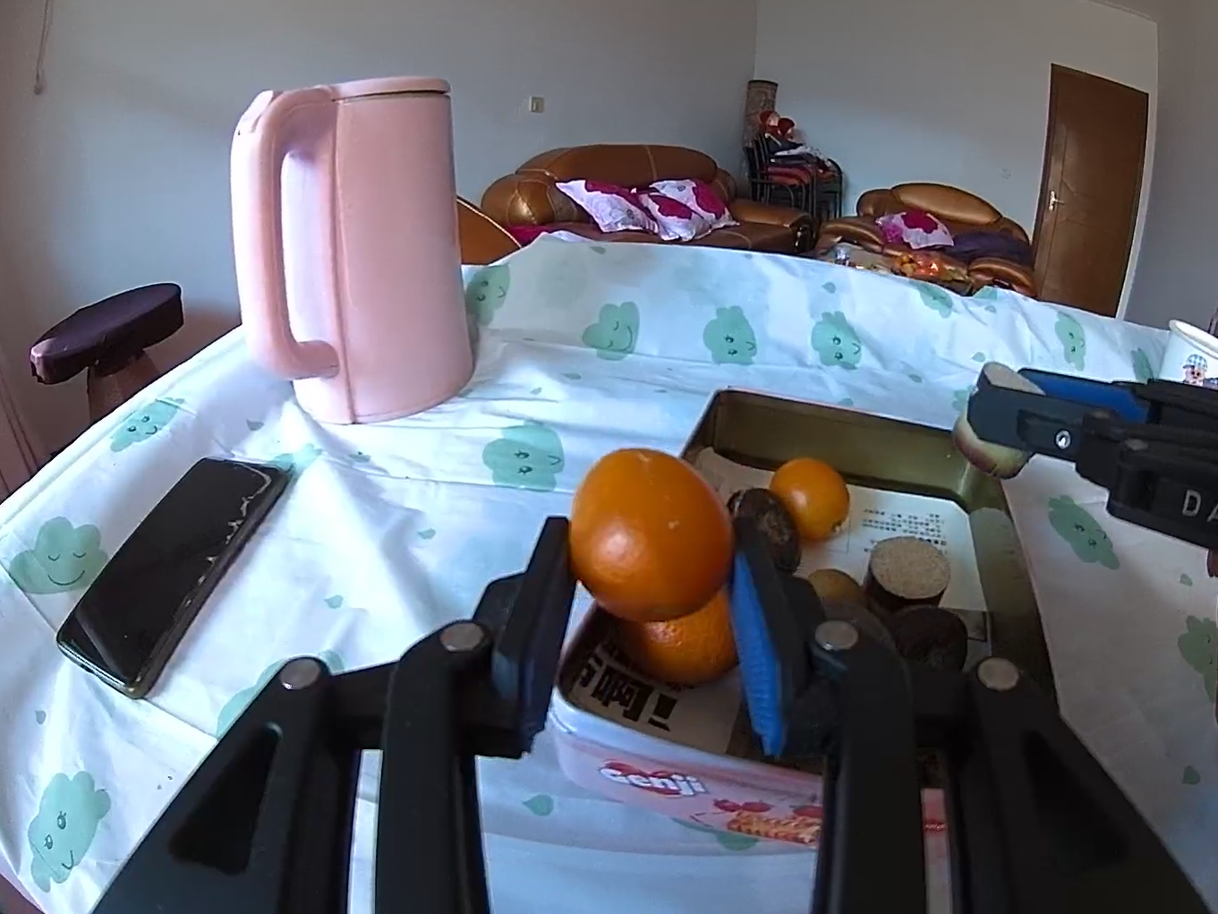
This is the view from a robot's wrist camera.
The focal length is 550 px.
<question>To carry something from the orange @ (652, 540) over to the black phone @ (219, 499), which direction in the camera image does the arm travel, left or right?</question>
<answer>Left.</answer>
<question>If this image had been mistakenly mirrored left-to-right, on which side of the black phone would the orange @ (652, 540) appear, right or left?</question>
<answer>Left.</answer>
